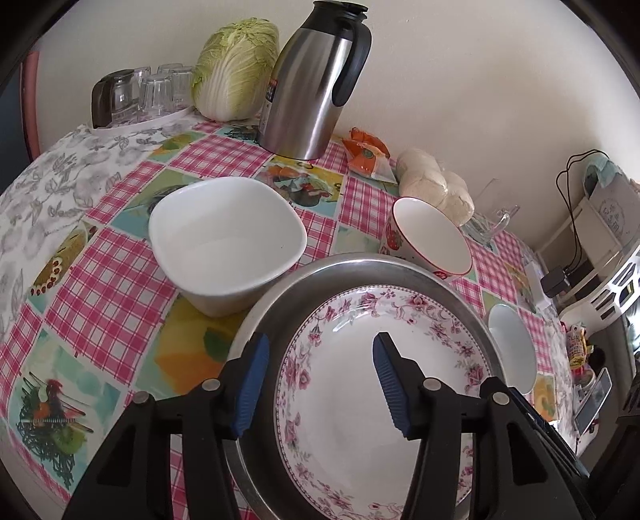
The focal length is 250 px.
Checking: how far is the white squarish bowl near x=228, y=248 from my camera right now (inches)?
8.8
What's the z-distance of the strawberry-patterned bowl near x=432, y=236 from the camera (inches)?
11.6
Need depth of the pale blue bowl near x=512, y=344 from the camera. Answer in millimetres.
234
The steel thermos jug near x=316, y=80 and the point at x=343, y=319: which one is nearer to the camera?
point at x=343, y=319
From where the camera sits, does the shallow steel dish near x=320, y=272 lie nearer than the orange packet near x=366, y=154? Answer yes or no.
Yes.
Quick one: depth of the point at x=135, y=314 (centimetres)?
16.0
